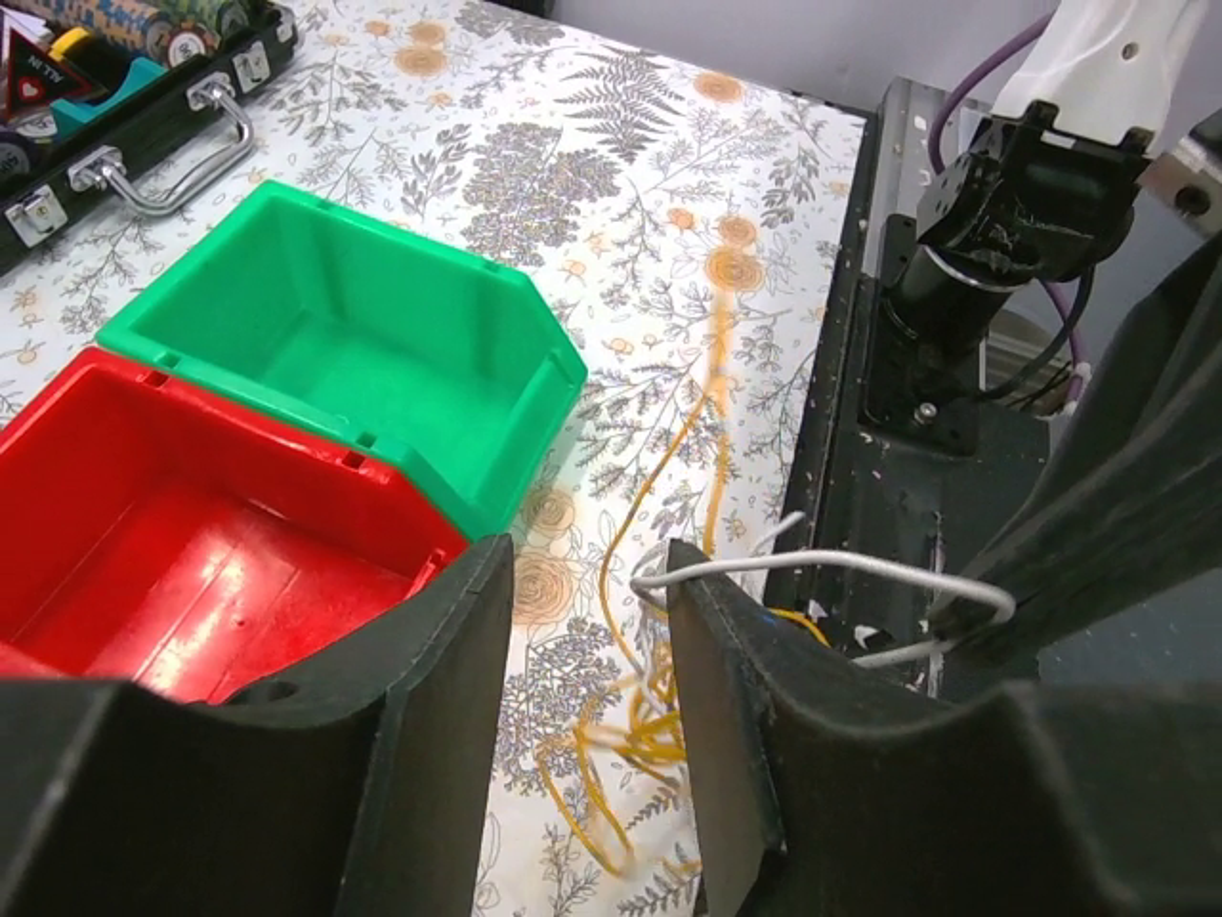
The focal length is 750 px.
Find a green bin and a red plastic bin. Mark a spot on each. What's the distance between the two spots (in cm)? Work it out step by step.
Green bin: at (392, 342), depth ≈ 41.5 cm
Red plastic bin: at (193, 543), depth ≈ 34.0 cm
Gap across the image ≈ 12.6 cm
Depth gap = 41.5 - 34.0 = 7.5 cm
Total distance = √(gap across the image² + depth gap²) = √(12.6² + 7.5²) = 14.7 cm
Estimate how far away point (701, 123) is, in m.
0.58
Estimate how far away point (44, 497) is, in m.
0.29
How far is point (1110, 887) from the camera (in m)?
0.03
